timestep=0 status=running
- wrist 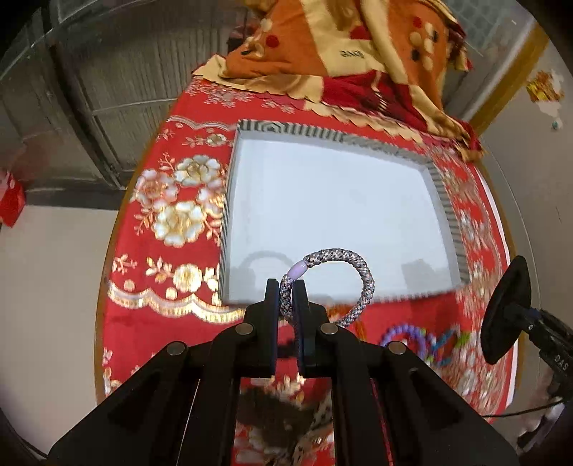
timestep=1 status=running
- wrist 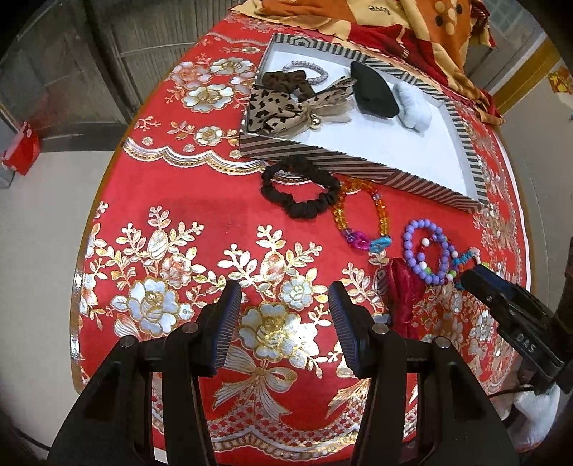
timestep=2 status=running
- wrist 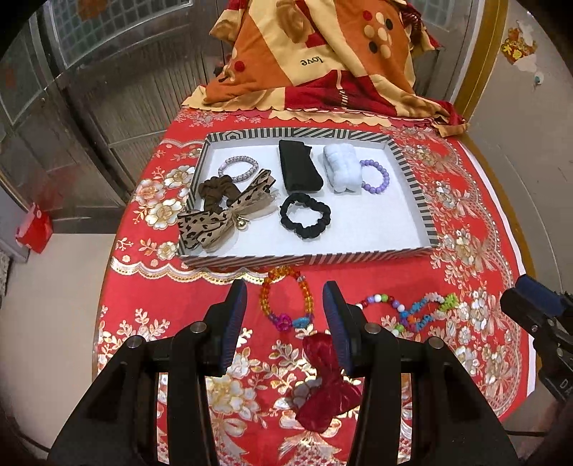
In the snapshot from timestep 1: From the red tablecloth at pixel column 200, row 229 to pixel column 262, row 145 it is 9.0 centimeters.
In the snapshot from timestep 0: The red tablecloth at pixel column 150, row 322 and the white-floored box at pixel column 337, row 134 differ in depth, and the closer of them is the red tablecloth.
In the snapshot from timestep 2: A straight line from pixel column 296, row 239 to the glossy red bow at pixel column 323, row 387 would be 18.0 centimeters long.
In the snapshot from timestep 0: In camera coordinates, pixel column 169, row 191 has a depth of 24.5 centimeters.
